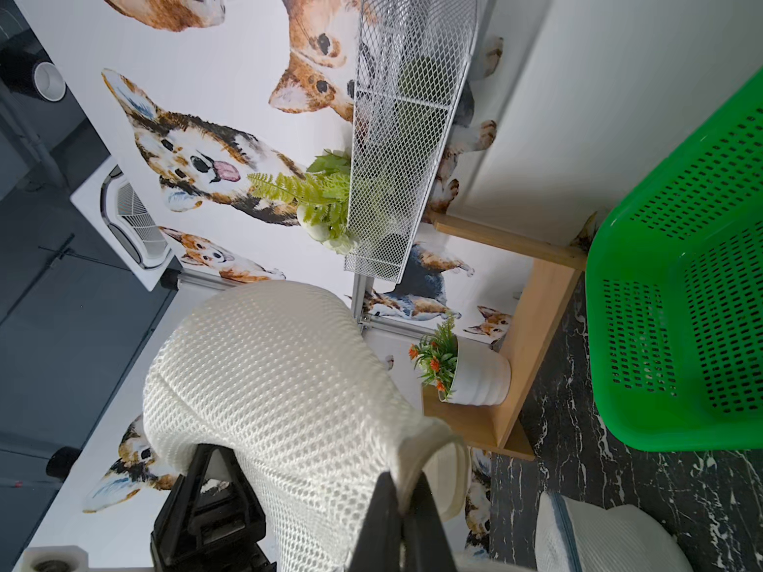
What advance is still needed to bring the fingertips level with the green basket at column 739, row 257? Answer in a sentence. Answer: The green basket is 26.9 centimeters ahead.
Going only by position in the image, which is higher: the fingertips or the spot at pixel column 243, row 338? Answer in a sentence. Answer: In the image, the spot at pixel column 243, row 338 appears higher than the fingertips.
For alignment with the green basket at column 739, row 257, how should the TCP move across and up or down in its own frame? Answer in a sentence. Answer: It's 35.1 centimeters to the right and 3.0 centimeters down in the gripper's frame.
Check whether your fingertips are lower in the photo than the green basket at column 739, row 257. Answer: Yes.
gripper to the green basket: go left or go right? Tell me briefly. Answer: Right, that's it.
